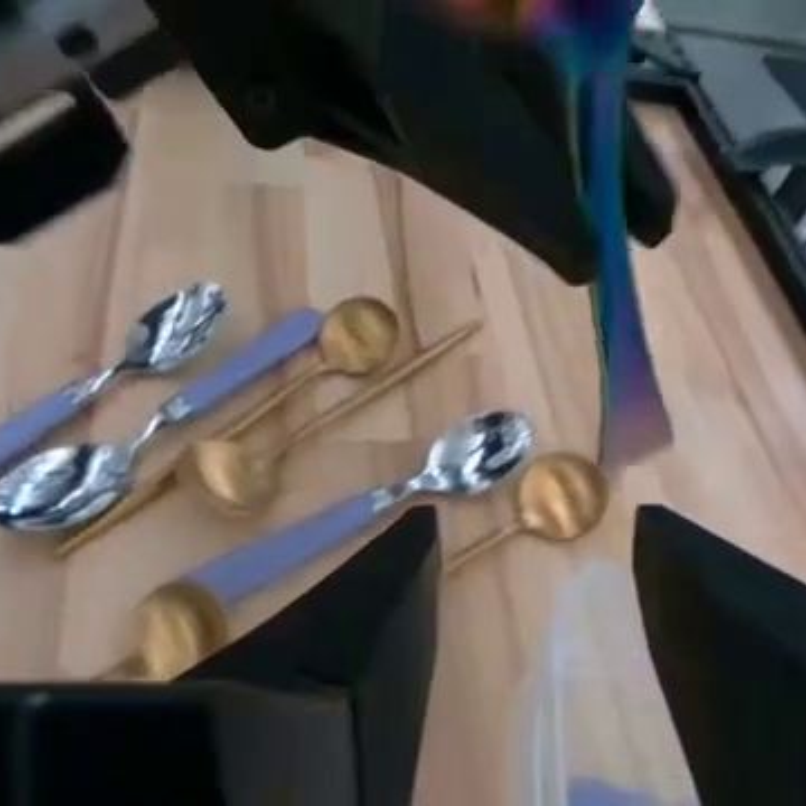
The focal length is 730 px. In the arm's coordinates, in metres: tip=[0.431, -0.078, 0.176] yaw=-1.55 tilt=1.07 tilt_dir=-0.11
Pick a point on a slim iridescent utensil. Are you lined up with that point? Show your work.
Slim iridescent utensil: pixel (610, 245)
Spot straight below the gripper: (392, 796)
Gap right in the image ≈ -0.002 m
Gap up in the image ≈ 0.022 m
Image right, in the arm's axes = (cos(yaw), sin(yaw)) = (cos(-1.55), sin(-1.55)) = (0.021, -1.000)
Image up, in the arm's axes = (-sin(yaw), cos(yaw)) = (1.000, 0.021)
Move = gap right · image right + gap up · image up = -0.002 · (0.021, -1.000) + 0.022 · (1.000, 0.021) = (0.022, 0.002) m
Goal = tip + move = (0.431, -0.078) + (0.022, 0.002) = (0.453, -0.076) m
Distance to move = √(0.022² + 0.002²) = 0.022 m
Lined up (within 0.02 m)? 0.022 ≥ 0.02, so no
